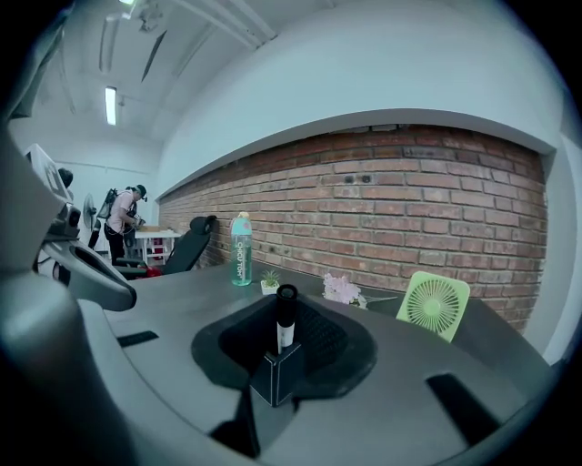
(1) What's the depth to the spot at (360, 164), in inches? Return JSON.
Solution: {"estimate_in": 20.6}
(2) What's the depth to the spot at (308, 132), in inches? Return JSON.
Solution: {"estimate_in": 22.3}
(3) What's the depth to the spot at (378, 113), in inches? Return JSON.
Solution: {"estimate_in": 14.5}
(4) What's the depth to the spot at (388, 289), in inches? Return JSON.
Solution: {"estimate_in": 18.3}
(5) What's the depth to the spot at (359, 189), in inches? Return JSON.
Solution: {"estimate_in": 20.9}
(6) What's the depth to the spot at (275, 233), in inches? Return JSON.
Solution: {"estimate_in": 29.8}
